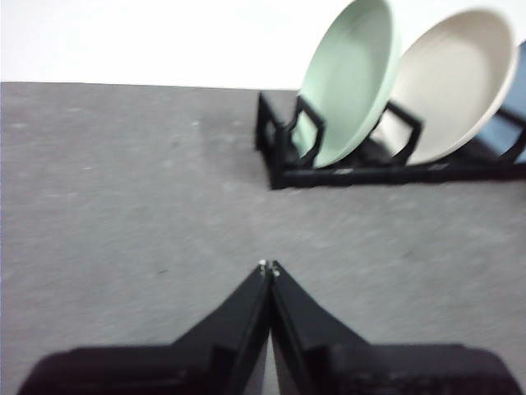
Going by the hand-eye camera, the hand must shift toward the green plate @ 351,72 up.
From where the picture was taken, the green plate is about 45.6cm away.
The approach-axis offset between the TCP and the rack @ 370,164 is 33.5cm.
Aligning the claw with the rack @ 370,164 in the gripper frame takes 12.6cm to the right and 5.2cm down.
